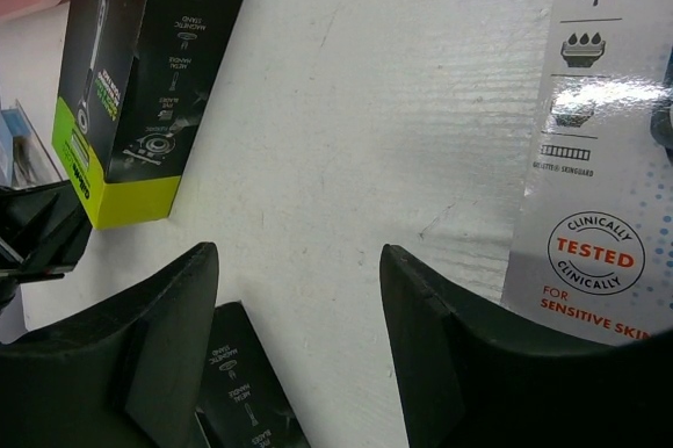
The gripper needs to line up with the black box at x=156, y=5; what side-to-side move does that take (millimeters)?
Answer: Looks like 68 millimeters left.
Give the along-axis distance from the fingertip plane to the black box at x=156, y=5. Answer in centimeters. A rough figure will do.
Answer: The black box at x=156, y=5: 13 centimeters.
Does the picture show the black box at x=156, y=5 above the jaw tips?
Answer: Yes.
